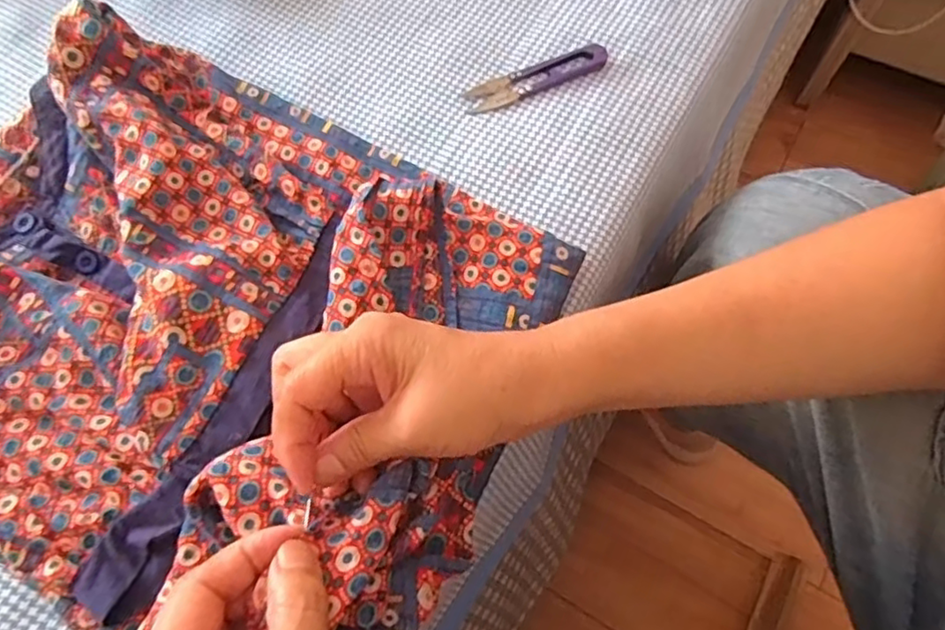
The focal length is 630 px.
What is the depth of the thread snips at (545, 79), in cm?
42.7
